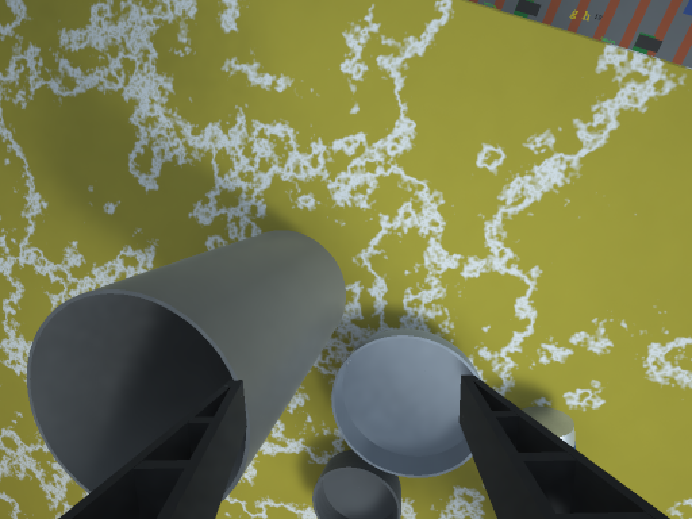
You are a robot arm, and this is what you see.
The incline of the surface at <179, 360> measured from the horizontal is 90 degrees.
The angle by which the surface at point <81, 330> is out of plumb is 0 degrees.
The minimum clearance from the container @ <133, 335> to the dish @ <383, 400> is 2.2 cm.
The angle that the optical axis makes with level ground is 73 degrees.
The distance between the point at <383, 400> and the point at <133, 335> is 22.0 cm.
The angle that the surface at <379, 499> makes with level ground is 0 degrees.
